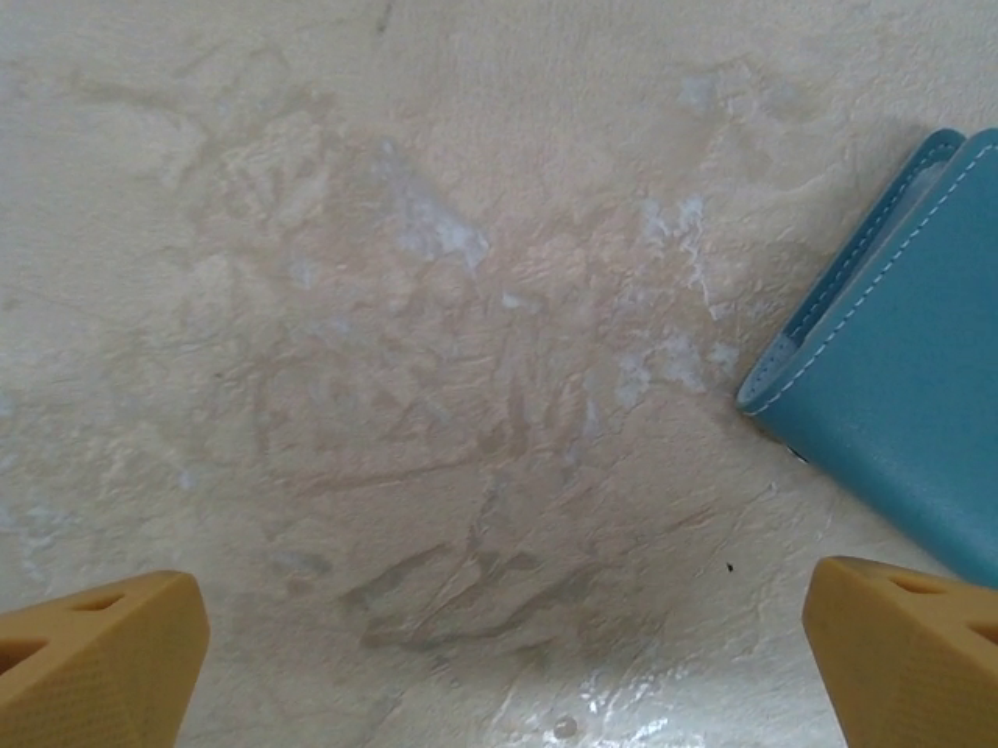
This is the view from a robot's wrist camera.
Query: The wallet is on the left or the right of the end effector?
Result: right
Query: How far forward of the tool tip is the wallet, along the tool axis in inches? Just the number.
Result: 1.3
